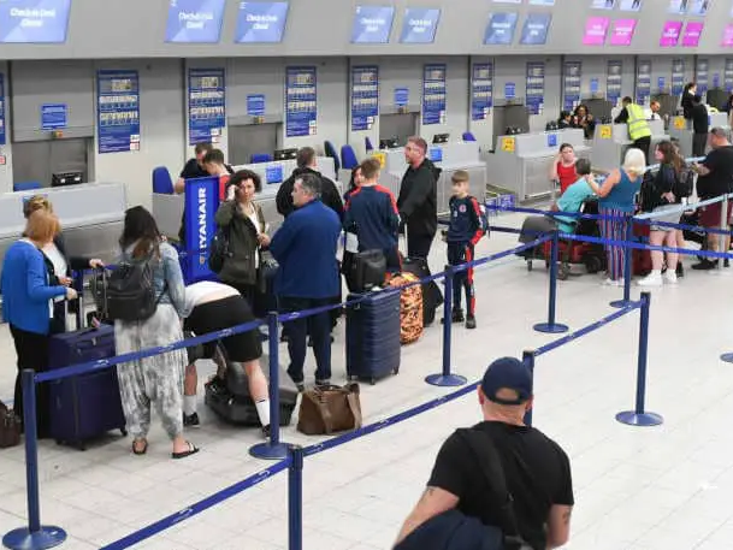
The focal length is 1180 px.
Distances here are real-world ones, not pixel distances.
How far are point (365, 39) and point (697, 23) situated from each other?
1128cm

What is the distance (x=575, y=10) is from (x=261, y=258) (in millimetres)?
12106

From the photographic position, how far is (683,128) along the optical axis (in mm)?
22251

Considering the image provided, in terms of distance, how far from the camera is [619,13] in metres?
20.4

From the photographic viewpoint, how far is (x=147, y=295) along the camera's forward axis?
6.34 m

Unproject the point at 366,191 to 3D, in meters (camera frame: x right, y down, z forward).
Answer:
(0.00, -0.62, 8.84)

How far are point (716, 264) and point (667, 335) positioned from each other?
3284mm

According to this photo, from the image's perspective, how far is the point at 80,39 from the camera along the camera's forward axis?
11033 mm

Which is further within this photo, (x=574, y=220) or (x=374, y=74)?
(x=374, y=74)

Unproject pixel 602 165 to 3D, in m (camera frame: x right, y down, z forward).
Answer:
(3.86, -1.79, 19.40)

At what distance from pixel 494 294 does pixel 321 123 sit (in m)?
5.35

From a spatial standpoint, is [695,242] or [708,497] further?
[695,242]

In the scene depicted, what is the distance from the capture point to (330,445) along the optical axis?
4592 mm

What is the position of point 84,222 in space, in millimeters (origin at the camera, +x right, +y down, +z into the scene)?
(-2540, -478, 10583)

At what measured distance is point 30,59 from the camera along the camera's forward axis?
11334mm

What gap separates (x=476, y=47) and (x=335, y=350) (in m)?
8.99

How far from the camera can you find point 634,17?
69.1 feet

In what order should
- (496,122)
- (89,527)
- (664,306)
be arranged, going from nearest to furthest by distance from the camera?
(89,527)
(664,306)
(496,122)

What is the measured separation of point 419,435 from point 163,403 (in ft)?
5.08

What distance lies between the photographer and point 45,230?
6.69 meters

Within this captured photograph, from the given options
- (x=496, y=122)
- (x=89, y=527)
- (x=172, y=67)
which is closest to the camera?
(x=89, y=527)

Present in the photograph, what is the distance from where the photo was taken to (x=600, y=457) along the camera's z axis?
6.72 metres

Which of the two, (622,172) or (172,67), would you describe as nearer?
(622,172)
